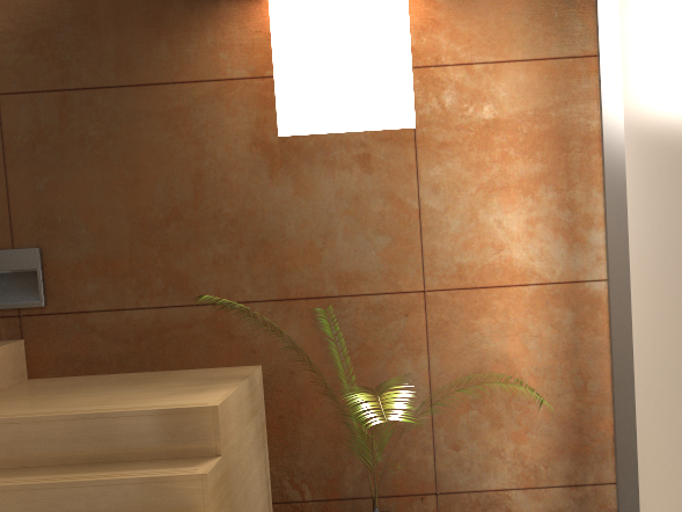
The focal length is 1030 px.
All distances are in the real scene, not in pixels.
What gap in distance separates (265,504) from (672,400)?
2404 millimetres

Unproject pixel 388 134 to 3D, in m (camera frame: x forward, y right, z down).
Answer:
(4.52, 0.21, -0.53)

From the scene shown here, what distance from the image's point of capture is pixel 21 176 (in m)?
4.64

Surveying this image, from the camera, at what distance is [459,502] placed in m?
4.55

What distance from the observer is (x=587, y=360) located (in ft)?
14.7

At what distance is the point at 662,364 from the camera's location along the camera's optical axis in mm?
2528

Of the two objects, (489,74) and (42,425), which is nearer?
(42,425)

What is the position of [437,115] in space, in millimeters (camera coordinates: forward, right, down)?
(4498, 420, -611)

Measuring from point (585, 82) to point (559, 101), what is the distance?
5.3 inches

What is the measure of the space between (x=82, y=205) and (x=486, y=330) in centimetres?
186

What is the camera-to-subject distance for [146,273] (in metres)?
4.62

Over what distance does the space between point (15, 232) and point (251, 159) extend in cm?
110

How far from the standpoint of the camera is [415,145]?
4506 mm

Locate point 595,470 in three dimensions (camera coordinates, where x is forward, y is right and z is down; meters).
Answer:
(4.49, 1.14, 0.96)

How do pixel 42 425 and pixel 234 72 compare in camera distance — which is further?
pixel 234 72

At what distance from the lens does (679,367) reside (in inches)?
93.1

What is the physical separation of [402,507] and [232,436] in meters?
1.12

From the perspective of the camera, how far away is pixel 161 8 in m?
4.57

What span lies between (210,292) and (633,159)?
233 centimetres

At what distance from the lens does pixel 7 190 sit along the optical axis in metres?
4.65
